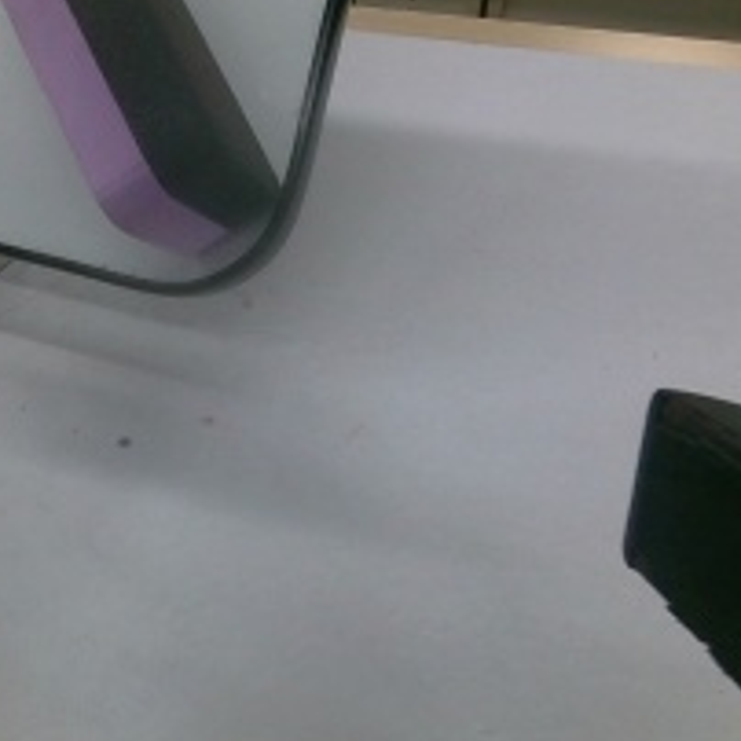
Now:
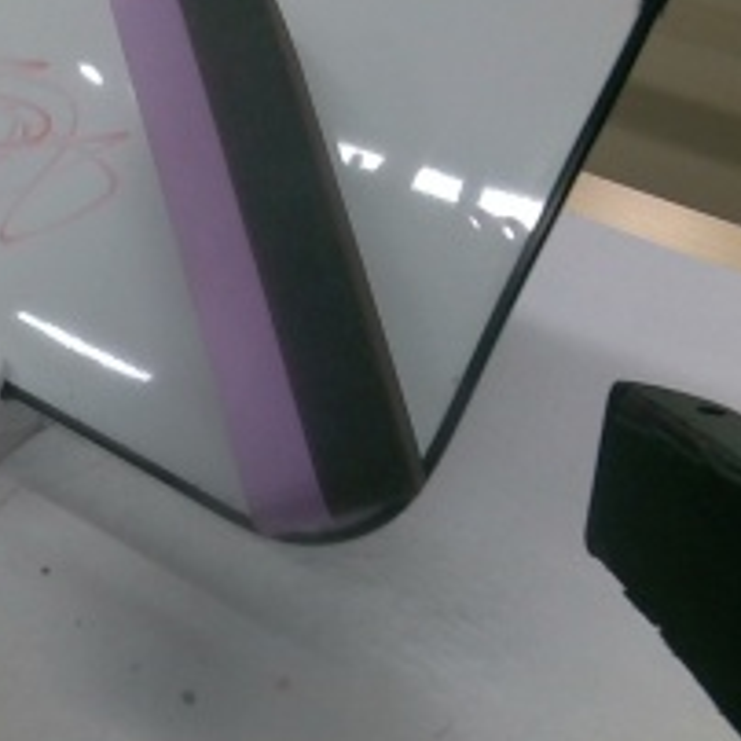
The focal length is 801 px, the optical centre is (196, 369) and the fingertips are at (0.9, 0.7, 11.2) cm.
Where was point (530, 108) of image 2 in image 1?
out of view
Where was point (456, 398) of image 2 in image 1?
[301, 124]
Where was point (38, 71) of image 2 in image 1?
out of view
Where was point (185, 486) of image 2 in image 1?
[94, 271]
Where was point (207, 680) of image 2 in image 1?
[140, 428]
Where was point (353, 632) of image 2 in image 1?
[272, 376]
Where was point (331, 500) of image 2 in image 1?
[174, 191]
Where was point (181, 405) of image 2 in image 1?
[76, 206]
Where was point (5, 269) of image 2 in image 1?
out of view
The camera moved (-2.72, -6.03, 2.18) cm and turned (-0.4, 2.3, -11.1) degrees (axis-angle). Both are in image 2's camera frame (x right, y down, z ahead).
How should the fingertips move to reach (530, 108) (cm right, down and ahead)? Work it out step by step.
Same point in image 1: out of view, so can't triangulate
Estimated depth ≈ 16.9 cm
Right of the camera = (x - centre x) × depth / focal length = (530 - 196) × 16.9 / 801 = 7.0 cm
Down from the camera = (y - centre y) × depth / focal length = (108 - 369) × 16.9 / 801 = -5.5 cm
Offset = (right, down, depth) - fingertips = (7.0, -5.5, 16.9) - (0.9, 0.7, 11.2) = (6.1, -6.2, 5.7) cm
Between the fingers? no
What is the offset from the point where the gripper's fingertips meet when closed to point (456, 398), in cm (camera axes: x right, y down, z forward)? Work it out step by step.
Same point in image 1: (301, 124)
Lens distortion: small
Without the rotation = (301, 124) rotated by (0.4, -2.3, 11.1) degrees = (314, 141)
Parallax in y = 141 - 398 = -257 px
Pixels from centre = 141 - 369 = -228 px
Depth = (focal length × move down - pixels from centre × move ahead) / parallax = (801 × (-6.03) - (-228) × 2.18) / (-257) = (-4830.03 - (-497.04)) / (-257) = -4332.99 / (-257) = 16.9 cm
Right of the camera = (x - centre x) × depth / focal length = (456 - 196) × 16.9 / 801 = 5.5 cm
Down from the camera = (y - centre y) × depth / focal length = (398 - 369) × 16.9 / 801 = 0.6 cm
Offset = (right, down, depth) - fingertips = (5.5, 0.6, 16.9) - (0.9, 0.7, 11.2) = (4.6, -0.1, 5.7) cm
Between the fingers? no
